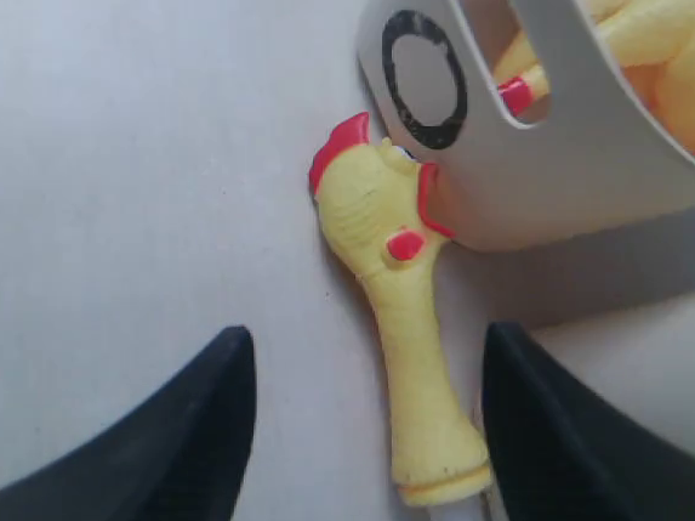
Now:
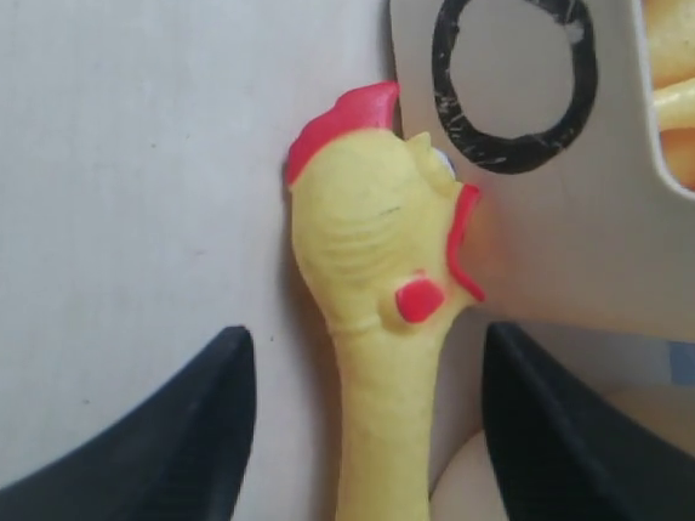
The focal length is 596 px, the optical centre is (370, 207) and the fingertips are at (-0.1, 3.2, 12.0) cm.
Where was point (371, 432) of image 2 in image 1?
[394, 334]
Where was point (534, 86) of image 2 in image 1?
[438, 87]
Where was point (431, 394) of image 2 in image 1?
[429, 302]
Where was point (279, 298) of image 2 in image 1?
[325, 266]
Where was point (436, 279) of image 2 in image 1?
[415, 230]
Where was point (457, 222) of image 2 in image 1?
[421, 189]
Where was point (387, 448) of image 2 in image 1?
[405, 342]
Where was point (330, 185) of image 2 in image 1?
[331, 187]
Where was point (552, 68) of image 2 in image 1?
[442, 73]
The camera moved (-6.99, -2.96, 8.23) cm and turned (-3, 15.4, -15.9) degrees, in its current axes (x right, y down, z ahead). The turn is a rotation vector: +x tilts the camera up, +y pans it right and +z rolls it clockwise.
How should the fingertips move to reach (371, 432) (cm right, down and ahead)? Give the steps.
Match in image 1: (394, 334)
Lens distortion: small
With the camera's turn undone = (394, 334) rotated by (3, -15.4, 15.9) degrees = (201, 285)
Disparity in x = 201 − 371 = -170 px
Pixels from centre = 201 − 370 = -169 px
Depth = (focal length × move right − pixels from centre × move ahead) / disparity = (596 × (-6.99) − (-169) × 8.23) / (-170) = (-4166.04 − (-1390.87)) / (-170) = -2775.17 / (-170) = 16.3 cm
Right of the camera = (x − centre x) × depth / focal length = (371 − 370) × 16.3 / 596 = 0.0 cm
Down from the camera = (y − centre y) × depth / focal length = (432 − 207) × 16.3 / 596 = 6.2 cm
From the fingertips = (right, down, depth) − fingertips = (0.0, 6.2, 16.3) − (-0.1, 3.2, 12.0) = (0.1, 3.0, 4.3) cm
Between the fingers? no
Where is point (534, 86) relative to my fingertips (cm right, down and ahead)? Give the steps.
Match in image 1: (438, 87)
Lens distortion: small
With the camera's turn undone = (438, 87) rotated by (3, -15.4, 15.9) degrees = (314, 56)
Disparity in x = 314 − 534 = -220 px
Pixels from centre = 314 − 370 = -56 px
Depth = (focal length × move right − pixels from centre × move ahead) / disparity = (596 × (-6.99) − (-56) × 8.23) / (-220) = (-4166.04 − (-460.88)) / (-220) = -3705.16 / (-220) = 16.8 cm
Right of the camera = (x − centre x) × depth / focal length = (534 − 370) × 16.8 / 596 = 4.6 cm
Down from the camera = (y − centre y) × depth / focal length = (86 − 207) × 16.8 / 596 = -3.4 cm
From the fingertips = (right, down, depth) − fingertips = (4.6, -3.4, 16.8) − (-0.1, 3.2, 12.0) = (4.7, -6.6, 4.8) cm
Between the fingers? no
